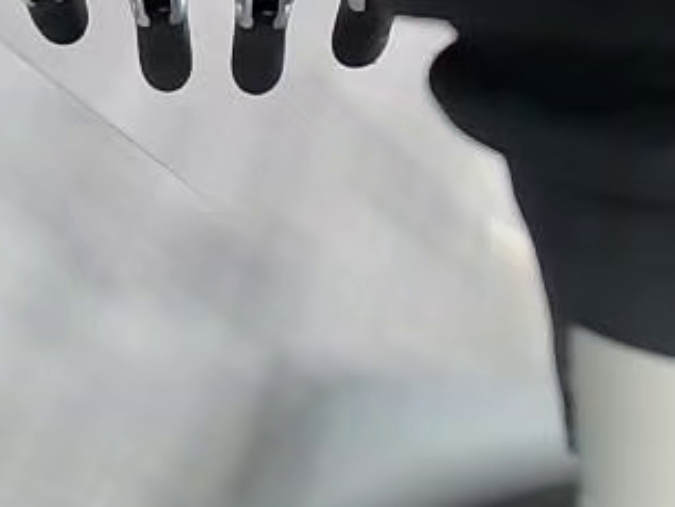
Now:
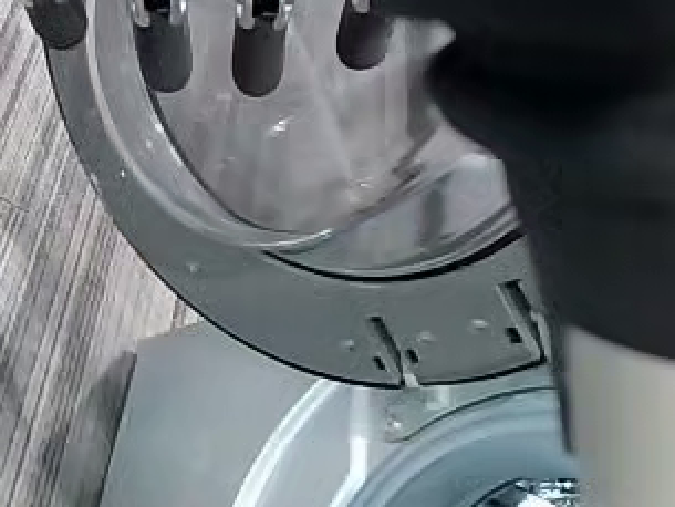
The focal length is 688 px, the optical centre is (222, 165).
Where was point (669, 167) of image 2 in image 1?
on the gripper
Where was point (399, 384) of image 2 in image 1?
hidden
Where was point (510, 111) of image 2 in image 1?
on the gripper
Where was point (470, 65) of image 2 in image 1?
on the gripper
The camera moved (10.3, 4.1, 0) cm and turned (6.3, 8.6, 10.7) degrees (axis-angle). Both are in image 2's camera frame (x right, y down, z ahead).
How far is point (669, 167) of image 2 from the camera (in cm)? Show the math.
Same point in image 1: it moves with the camera, so can't triangulate
Depth by eye ≈ 5.1 cm
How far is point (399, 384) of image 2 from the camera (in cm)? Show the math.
Same point in image 1: hidden, so can't triangulate
Depth by eye ≈ 40.0 cm
